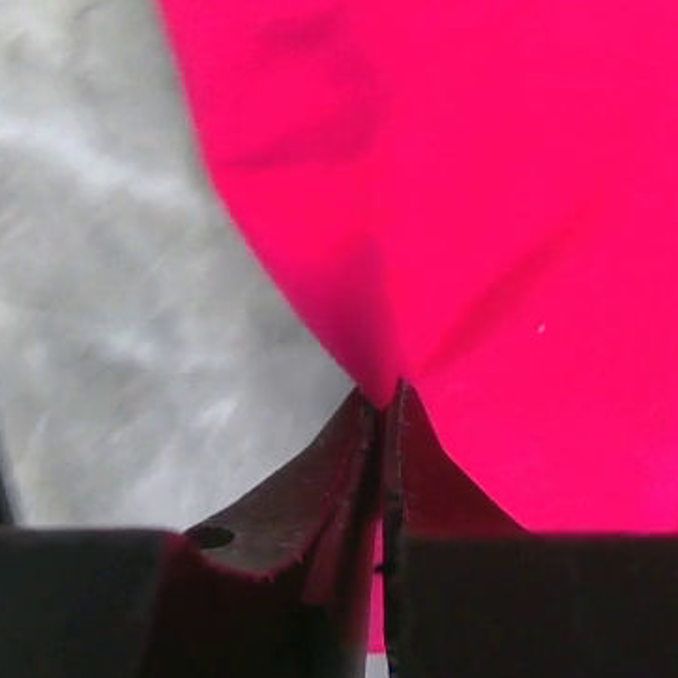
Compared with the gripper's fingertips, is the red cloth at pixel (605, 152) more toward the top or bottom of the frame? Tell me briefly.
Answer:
The red cloth at pixel (605, 152) is nearer the top of the frame than the gripper's fingertips.
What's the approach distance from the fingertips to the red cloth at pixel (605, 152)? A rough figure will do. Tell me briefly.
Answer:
I'd say 28 millimetres.
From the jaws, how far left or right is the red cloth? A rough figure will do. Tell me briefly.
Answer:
That's 41 millimetres right.
